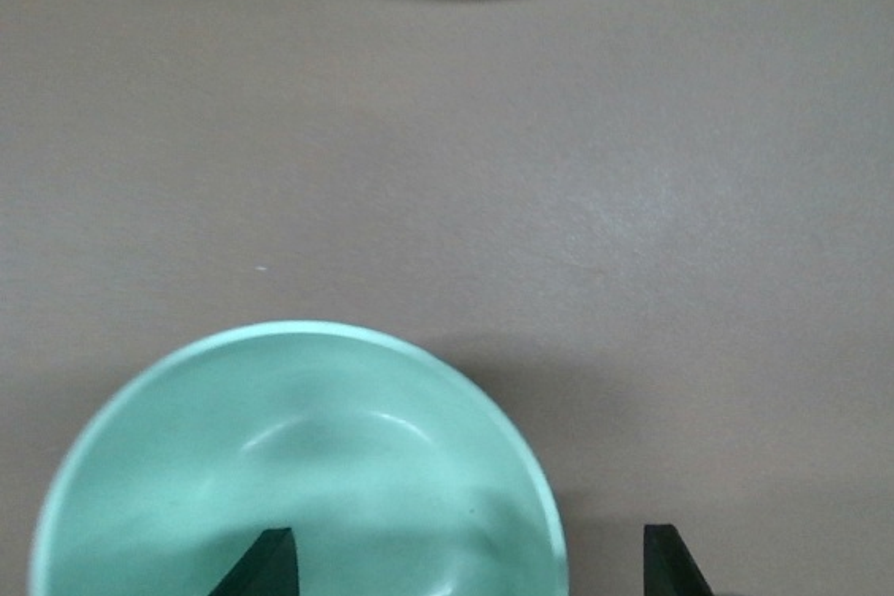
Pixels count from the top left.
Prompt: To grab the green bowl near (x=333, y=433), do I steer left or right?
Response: Left.

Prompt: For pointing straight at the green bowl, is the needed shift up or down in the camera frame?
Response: Up.

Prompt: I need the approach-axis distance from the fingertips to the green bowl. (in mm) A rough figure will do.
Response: ~17 mm.

